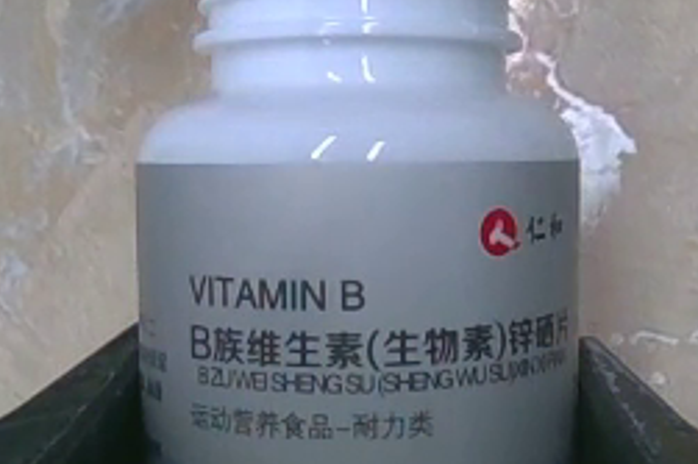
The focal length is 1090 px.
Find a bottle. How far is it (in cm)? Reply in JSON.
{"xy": [360, 215], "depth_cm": 10.4}
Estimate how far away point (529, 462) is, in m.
0.112
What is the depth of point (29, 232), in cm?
22.4
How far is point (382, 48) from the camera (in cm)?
11.2
